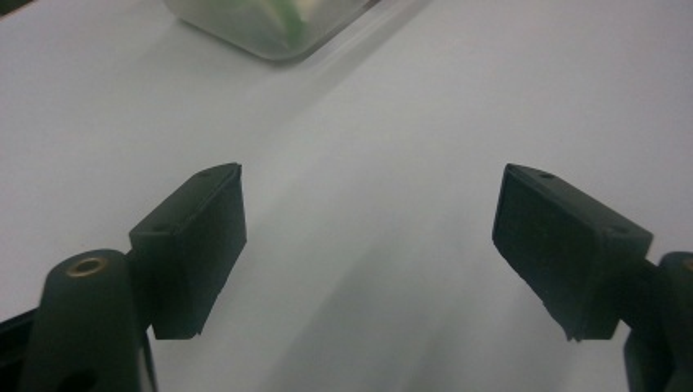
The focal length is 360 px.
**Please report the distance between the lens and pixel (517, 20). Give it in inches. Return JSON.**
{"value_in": 8.4}

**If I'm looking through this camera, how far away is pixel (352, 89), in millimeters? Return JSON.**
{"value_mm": 193}

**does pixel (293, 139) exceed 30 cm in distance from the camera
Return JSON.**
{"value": false}

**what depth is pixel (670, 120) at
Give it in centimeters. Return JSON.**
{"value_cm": 15.8}

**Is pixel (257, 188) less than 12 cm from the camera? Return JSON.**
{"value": false}

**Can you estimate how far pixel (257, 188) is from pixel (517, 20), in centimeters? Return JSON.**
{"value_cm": 18.6}

